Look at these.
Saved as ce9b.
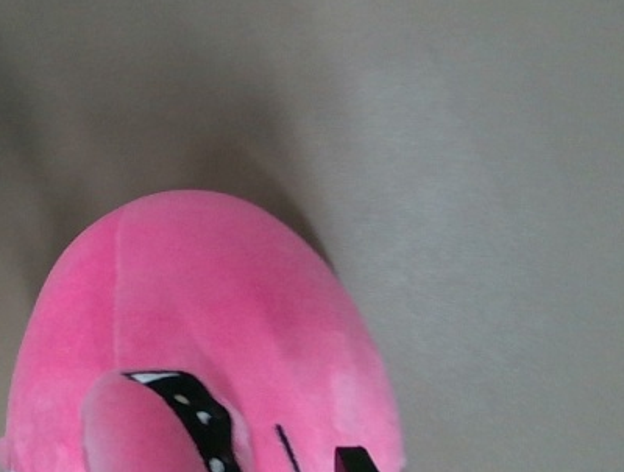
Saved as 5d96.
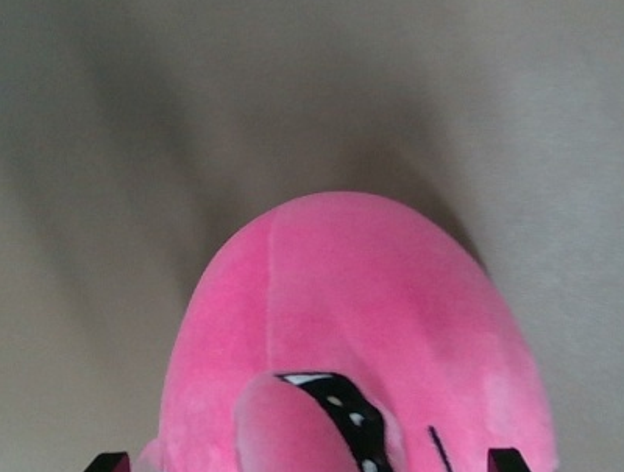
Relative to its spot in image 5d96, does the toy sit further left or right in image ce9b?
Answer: left
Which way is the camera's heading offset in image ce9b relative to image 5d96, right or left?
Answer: right
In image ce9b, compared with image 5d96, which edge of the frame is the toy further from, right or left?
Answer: right
